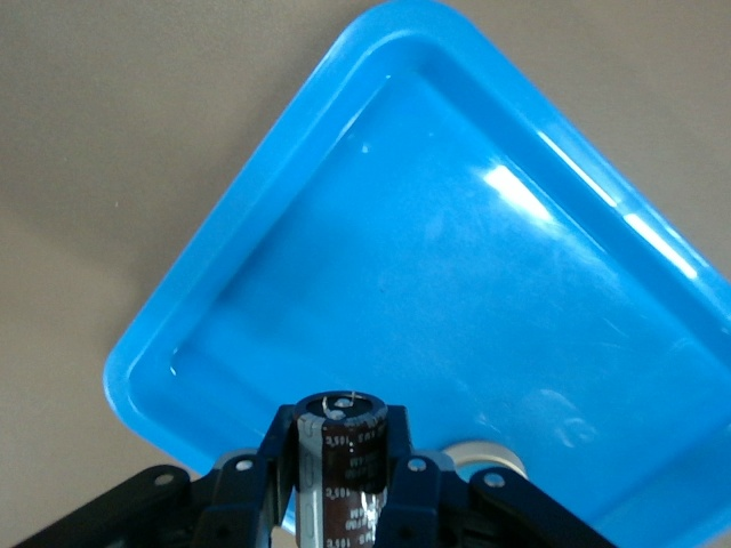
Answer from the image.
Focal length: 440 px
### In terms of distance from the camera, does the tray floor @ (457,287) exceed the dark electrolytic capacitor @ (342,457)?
yes

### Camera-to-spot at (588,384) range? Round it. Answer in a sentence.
The distance from the camera to the spot at (588,384) is 26 centimetres.

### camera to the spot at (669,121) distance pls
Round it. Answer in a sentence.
In this image, the depth of the spot at (669,121) is roughly 21 centimetres.

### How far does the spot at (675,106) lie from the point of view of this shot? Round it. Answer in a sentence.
The distance from the camera to the spot at (675,106) is 21 centimetres.

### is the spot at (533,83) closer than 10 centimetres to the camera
no

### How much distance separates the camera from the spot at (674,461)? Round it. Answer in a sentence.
The camera is separated from the spot at (674,461) by 27 centimetres.

